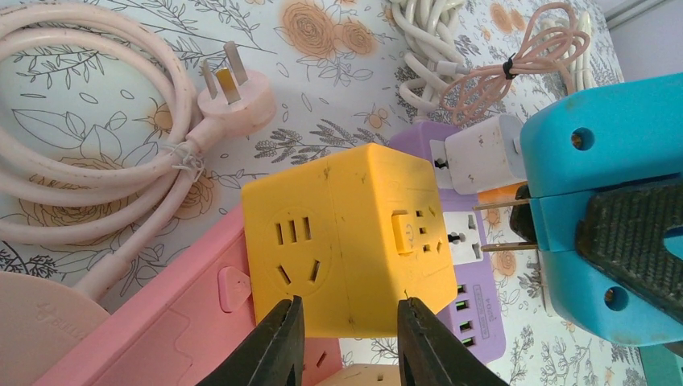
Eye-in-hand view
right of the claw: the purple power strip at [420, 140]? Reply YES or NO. YES.
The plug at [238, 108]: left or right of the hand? Left.
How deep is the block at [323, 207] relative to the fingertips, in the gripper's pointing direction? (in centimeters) 2.8 cm.
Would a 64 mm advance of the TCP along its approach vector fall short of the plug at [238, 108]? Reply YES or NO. YES.
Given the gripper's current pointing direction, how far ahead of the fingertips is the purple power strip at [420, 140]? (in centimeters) 15.1 cm.
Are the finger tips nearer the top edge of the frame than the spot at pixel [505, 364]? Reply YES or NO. YES.
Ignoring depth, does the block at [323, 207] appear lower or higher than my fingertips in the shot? Higher.
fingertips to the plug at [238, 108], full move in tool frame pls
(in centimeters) Left by 5.2 cm, then up by 3.8 cm, then forward by 9.1 cm.
